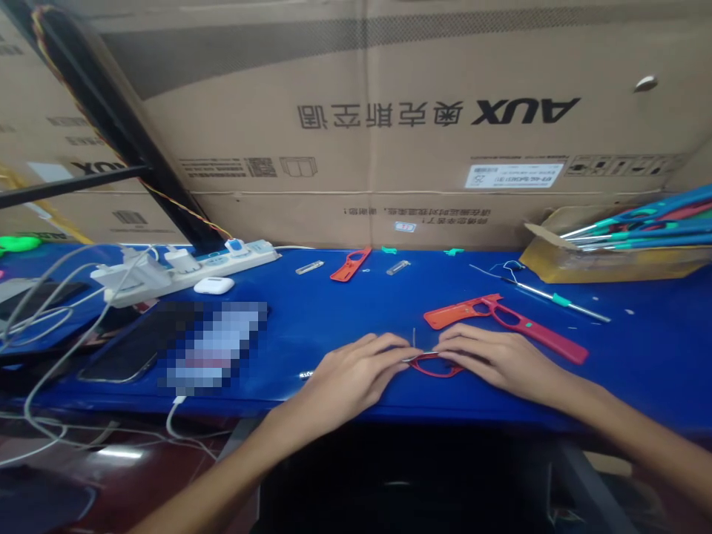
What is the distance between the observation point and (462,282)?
42.8cm

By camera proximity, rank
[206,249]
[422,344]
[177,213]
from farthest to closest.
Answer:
[206,249], [177,213], [422,344]

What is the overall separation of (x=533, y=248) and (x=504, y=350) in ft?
1.079

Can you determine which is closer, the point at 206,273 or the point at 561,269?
the point at 561,269

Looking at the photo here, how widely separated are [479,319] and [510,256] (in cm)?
25.0

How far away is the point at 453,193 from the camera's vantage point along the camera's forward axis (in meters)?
0.420

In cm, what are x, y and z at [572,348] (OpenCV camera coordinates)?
(28.8, 14.3, 29.4)

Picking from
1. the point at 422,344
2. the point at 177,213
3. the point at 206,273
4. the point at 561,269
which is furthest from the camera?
the point at 177,213

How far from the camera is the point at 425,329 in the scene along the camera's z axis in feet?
1.119

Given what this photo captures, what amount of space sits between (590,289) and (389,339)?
1.324ft

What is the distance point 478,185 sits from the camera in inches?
15.77

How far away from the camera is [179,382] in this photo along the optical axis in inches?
12.08

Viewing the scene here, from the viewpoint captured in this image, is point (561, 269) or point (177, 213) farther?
point (177, 213)

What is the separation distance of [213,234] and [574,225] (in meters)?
0.753

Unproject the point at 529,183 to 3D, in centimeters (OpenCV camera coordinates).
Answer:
(29.8, -19.0, 38.6)

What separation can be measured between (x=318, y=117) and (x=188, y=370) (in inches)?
19.10

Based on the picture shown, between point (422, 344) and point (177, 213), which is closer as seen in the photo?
point (422, 344)

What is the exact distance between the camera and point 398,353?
0.264 m

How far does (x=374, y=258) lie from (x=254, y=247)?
0.845 ft

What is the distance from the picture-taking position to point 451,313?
1.171ft

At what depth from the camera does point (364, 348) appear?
271mm

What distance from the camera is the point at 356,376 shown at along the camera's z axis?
234mm

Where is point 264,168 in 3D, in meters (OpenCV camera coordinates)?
(-0.157, -0.226, 0.429)
